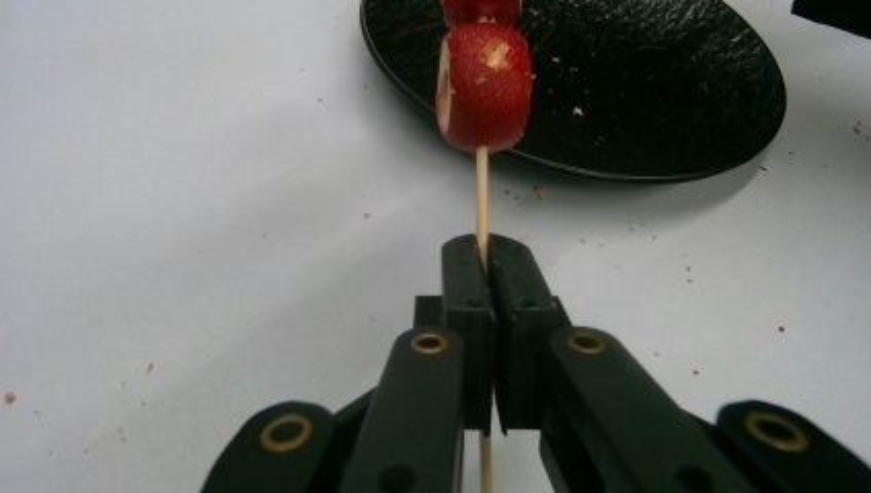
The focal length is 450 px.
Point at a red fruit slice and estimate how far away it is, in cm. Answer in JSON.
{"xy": [485, 66], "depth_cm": 9.3}
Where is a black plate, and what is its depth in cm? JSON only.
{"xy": [660, 93], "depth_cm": 21.7}
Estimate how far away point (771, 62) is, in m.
0.222
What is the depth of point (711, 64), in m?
0.229
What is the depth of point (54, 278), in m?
0.143
